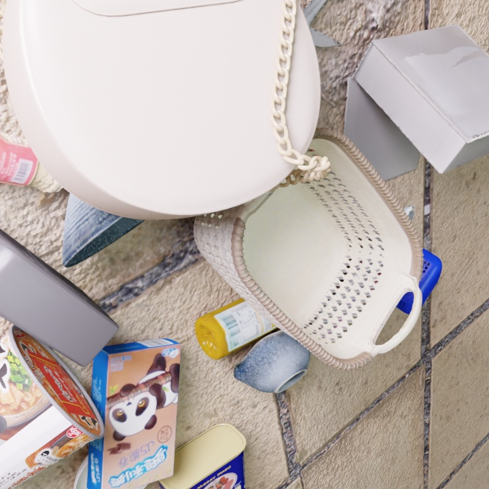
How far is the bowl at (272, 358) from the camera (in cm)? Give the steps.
Edge pixels: (296, 340), (253, 388)
True span ≈ 8.0 cm
Span in pixels = sqrt((296 - 253)^2 + (388 - 340)^2) = 64 px
Focal length ≈ 620 px
Distance = focal length * true span / span in pixels = 620 * 8.0 / 64 = 77.5 cm
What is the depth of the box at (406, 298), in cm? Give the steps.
Edge pixels: (338, 220), (338, 338)
True span ≈ 15.8 cm
Span in pixels = 338 - 220 = 118 px
Distance = focal length * true span / span in pixels = 620 * 15.8 / 118 = 83.0 cm
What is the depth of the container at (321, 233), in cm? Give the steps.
Edge pixels: (274, 189), (390, 349)
True span ≈ 20.8 cm
Span in pixels = sqrt((390 - 274)^2 + (349 - 189)^2) = 198 px
Distance = focal length * true span / span in pixels = 620 * 20.8 / 198 = 65.1 cm
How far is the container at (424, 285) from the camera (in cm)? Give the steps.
Edge pixels: (434, 254), (407, 313)
True span ≈ 9.7 cm
Span in pixels = sqrt((434 - 407)^2 + (313 - 254)^2) = 65 px
Distance = focal length * true span / span in pixels = 620 * 9.7 / 65 = 92.5 cm
